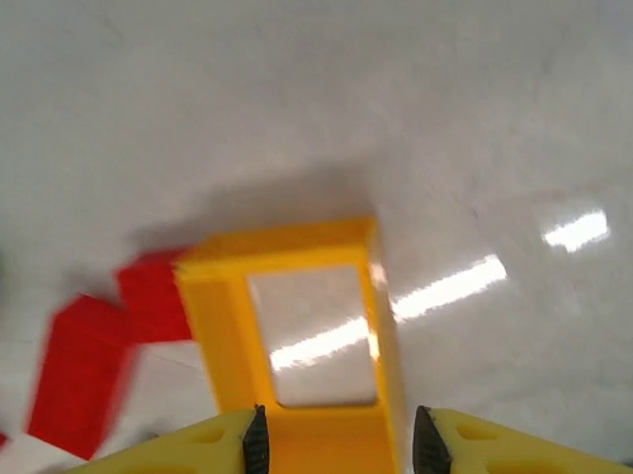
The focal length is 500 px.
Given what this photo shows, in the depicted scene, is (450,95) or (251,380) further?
(251,380)

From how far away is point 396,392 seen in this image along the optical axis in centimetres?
18.6

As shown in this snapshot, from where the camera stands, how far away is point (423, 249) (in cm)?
18.0

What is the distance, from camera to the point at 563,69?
0.154 meters

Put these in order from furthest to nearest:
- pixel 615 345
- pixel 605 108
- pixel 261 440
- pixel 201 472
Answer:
1. pixel 615 345
2. pixel 605 108
3. pixel 261 440
4. pixel 201 472

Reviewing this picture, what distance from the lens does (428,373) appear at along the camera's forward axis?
0.643 feet

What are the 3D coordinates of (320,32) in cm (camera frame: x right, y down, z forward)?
(0.1, -6.6, 16.3)

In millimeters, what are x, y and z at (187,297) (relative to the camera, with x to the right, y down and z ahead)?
(-43, 20, 166)

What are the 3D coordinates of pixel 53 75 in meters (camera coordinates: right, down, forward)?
(-0.095, -0.058, 0.183)

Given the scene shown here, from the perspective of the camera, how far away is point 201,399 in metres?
0.219

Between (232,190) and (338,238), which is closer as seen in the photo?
(338,238)

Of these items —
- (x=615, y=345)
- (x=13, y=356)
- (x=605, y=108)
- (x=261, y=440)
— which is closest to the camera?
(x=261, y=440)

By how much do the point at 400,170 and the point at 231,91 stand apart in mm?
64

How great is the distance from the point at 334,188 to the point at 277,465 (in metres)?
0.113

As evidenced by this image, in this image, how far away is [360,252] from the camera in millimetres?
150

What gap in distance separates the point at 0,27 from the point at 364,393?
19.3 cm

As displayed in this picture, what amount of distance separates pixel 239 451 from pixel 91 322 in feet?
0.467

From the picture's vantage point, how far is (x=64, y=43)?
0.584ft

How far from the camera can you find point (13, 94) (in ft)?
0.615

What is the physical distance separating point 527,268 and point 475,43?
0.079m

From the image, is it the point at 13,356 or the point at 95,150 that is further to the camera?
the point at 13,356

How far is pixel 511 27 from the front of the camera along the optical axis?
0.500 feet

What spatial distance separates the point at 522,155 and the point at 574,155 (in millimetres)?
17
